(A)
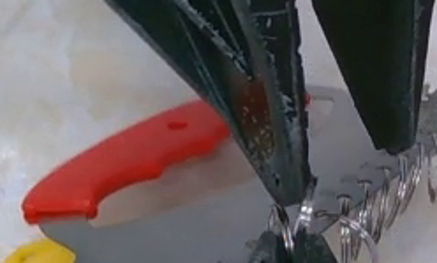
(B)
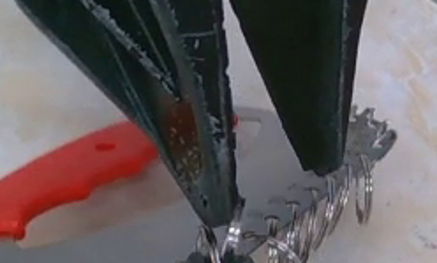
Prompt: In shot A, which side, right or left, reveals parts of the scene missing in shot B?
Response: left

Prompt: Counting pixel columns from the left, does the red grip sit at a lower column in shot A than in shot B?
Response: no

